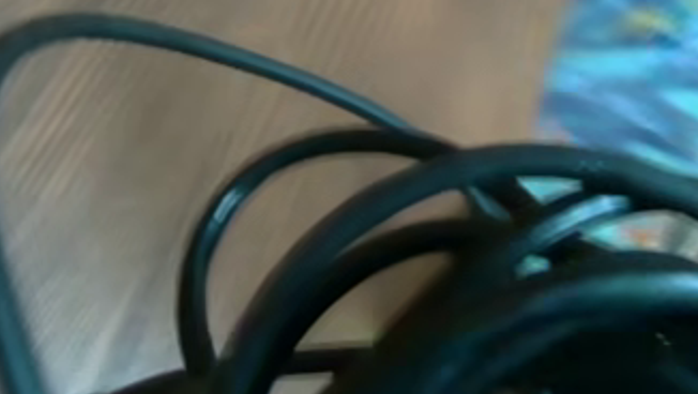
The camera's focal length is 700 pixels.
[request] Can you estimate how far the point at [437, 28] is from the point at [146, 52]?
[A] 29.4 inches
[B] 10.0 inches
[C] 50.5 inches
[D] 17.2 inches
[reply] B
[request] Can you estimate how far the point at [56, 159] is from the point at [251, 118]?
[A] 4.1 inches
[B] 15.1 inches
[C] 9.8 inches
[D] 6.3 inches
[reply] A
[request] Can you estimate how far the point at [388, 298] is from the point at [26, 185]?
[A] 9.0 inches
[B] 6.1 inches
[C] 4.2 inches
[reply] A
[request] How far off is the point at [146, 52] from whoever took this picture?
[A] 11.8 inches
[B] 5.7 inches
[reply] A
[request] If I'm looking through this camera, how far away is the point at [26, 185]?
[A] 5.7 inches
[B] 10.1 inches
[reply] B
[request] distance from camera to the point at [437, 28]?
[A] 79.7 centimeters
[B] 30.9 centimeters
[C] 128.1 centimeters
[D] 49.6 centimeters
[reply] D
